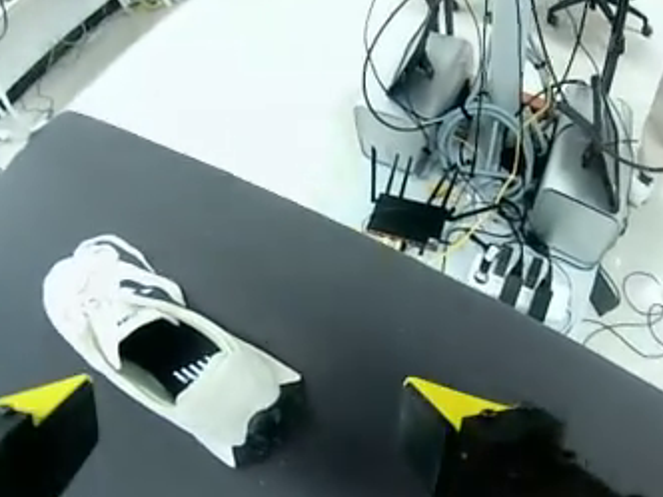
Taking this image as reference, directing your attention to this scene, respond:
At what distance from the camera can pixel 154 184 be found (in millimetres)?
476

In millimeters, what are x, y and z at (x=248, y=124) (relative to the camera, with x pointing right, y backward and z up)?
(-318, -1598, 493)

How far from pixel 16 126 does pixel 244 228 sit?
2703mm

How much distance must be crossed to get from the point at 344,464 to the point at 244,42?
6.911 ft

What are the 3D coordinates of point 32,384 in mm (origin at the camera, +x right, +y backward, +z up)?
(-319, -359, -156)

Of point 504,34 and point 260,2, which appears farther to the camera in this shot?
point 260,2

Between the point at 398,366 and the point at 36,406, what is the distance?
0.937 feet

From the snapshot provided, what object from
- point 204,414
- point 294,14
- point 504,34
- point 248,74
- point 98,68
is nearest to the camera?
point 204,414

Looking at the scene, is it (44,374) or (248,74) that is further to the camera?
(248,74)

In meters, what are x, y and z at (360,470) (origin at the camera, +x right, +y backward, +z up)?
(0.028, -0.285, -0.165)

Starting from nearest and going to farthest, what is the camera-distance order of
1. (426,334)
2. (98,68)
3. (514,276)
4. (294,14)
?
(426,334) → (514,276) → (294,14) → (98,68)

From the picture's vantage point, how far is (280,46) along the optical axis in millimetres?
1863

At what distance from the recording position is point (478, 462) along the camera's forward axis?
0.230ft

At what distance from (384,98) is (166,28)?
76.27 inches

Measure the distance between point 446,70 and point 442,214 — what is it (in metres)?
0.41

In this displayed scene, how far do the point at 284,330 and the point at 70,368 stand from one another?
233 millimetres

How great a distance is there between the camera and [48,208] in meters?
0.50

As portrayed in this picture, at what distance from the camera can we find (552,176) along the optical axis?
89.1 cm

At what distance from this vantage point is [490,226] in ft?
3.54

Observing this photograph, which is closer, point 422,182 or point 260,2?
point 422,182

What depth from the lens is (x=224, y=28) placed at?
6.820 ft

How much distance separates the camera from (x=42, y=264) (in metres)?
0.45

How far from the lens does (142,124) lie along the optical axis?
1766 millimetres
